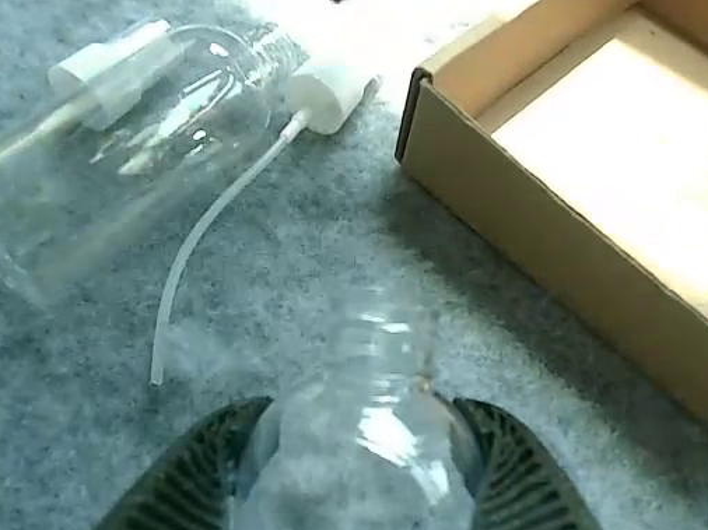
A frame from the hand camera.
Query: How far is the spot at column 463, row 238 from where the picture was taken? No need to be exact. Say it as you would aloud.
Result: Twenty-one centimetres.
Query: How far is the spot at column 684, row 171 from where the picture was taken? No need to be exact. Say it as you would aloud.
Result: Twenty-three centimetres.
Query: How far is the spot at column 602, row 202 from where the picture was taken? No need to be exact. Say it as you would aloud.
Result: Twenty-two centimetres.
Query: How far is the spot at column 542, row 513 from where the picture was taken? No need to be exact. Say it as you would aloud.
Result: Nine centimetres.
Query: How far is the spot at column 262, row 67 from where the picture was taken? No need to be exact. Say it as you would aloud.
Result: Twenty-four centimetres.
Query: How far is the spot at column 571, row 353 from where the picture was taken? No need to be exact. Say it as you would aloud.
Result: Nineteen centimetres.
